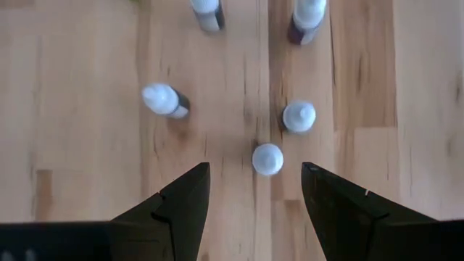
Considering only vertical motion in the image, which direction moves the gripper toward the tiny white-capped bottle at pixel (x=164, y=101)?
Answer:
up
Using the wrist camera's axes, express the position of the small dark food coloring bottle at pixel (x=208, y=22) relative to the tiny white-capped bottle at pixel (x=164, y=101) as left/right, up/down and forward/back distances. (in centimetres) Roughly is fine.
Answer:
2 to the right / 6 up / 2 forward
